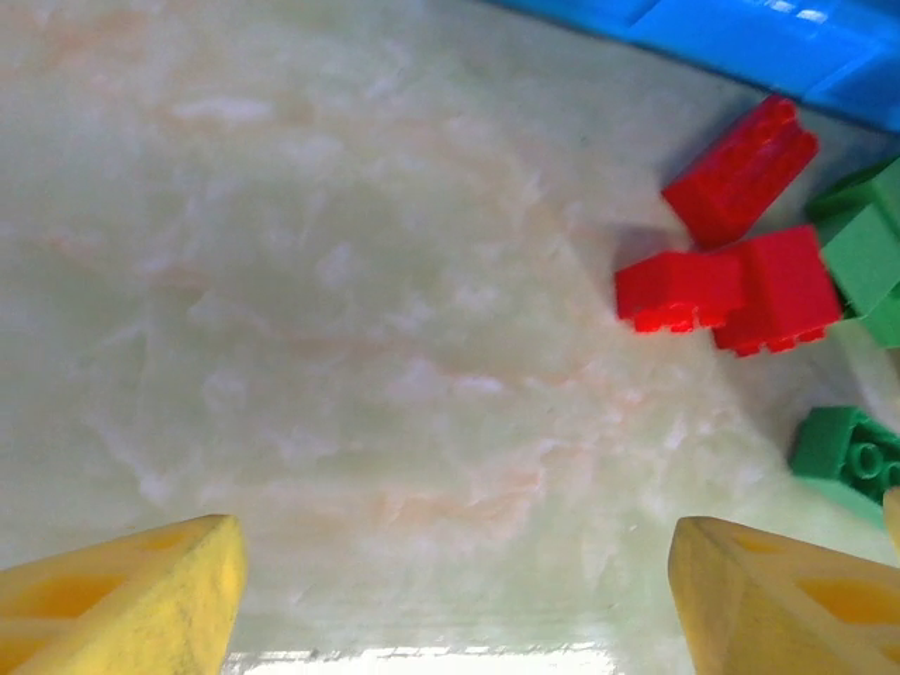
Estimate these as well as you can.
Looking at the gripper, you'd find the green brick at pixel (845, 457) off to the right in this shot.
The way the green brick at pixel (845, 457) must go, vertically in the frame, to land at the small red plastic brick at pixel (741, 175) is up.
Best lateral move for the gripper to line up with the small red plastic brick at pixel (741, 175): right.
